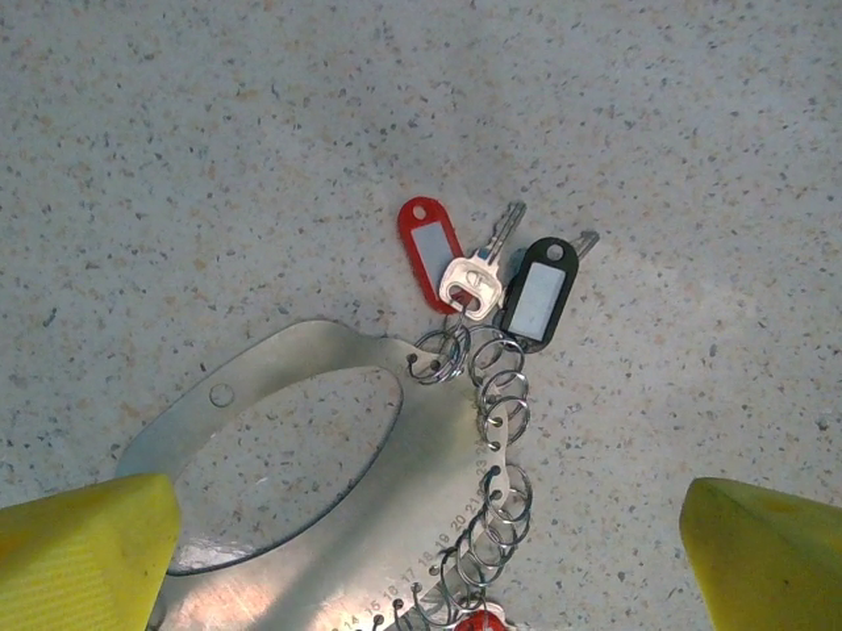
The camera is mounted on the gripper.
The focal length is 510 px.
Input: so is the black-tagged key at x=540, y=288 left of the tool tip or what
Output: no
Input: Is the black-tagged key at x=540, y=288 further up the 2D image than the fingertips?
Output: yes
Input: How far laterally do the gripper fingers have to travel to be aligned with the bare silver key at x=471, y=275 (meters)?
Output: 0.017 m right
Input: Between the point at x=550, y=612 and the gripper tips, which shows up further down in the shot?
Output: the point at x=550, y=612
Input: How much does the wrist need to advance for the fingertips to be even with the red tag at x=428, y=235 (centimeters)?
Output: 13.3 cm
